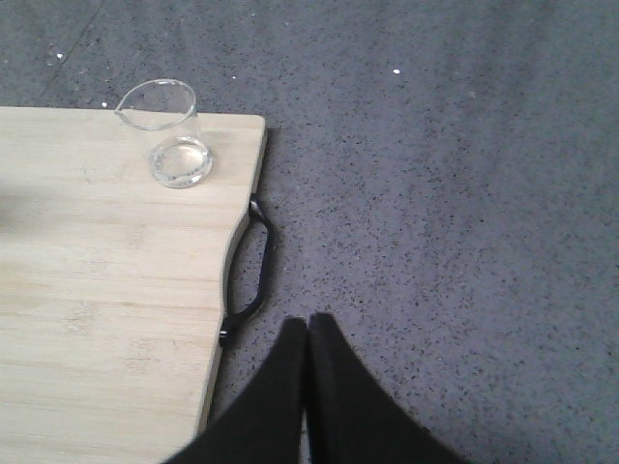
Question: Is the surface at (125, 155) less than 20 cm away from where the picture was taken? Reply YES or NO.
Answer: NO

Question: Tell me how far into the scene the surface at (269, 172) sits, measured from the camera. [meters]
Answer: 0.373

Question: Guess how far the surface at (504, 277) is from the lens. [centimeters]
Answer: 30.9

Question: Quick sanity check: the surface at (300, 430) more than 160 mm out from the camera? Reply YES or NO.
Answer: NO

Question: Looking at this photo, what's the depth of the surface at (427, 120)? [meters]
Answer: 0.403

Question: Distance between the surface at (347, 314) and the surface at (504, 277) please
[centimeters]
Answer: 10.5

